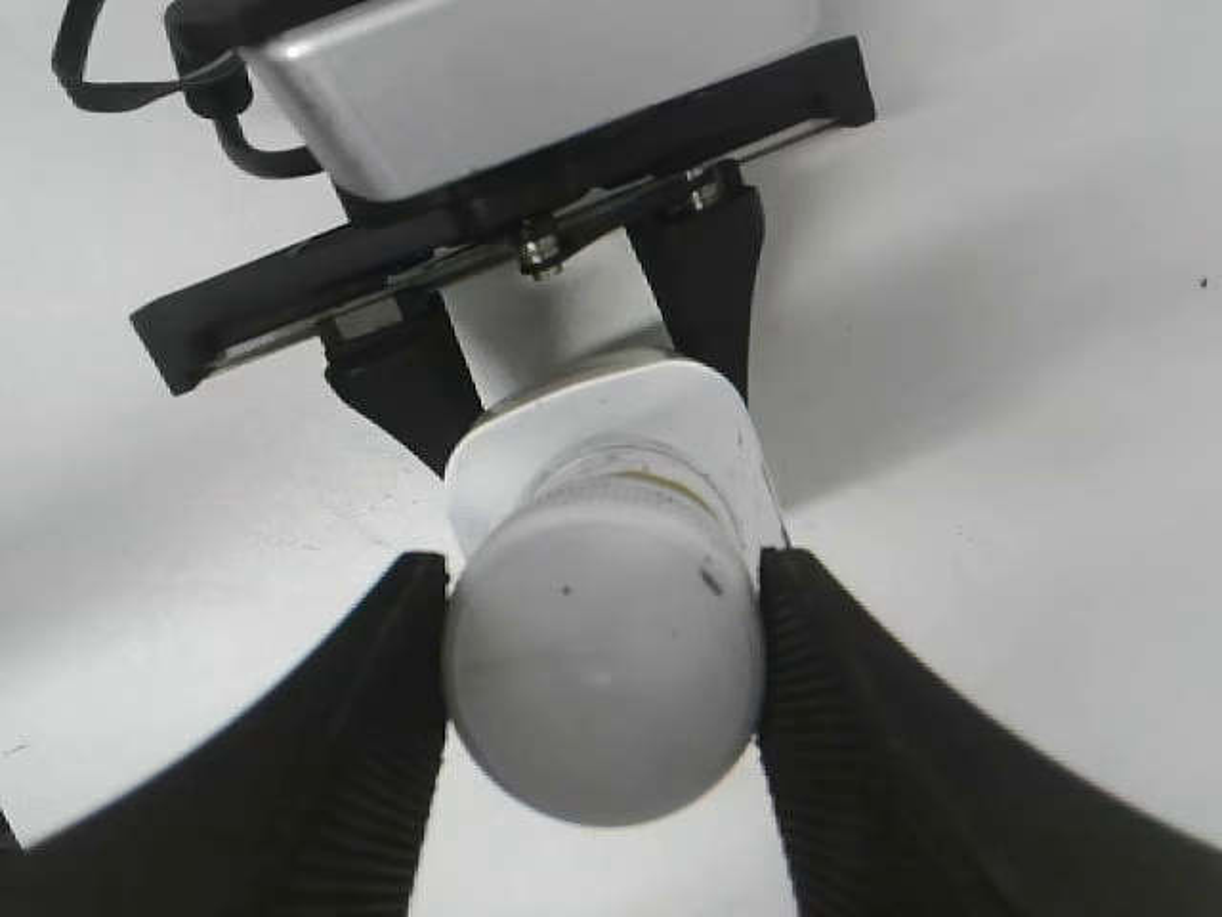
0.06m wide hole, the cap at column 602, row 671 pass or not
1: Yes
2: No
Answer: 1: Yes
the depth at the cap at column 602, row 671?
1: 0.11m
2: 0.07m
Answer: 1: 0.11m
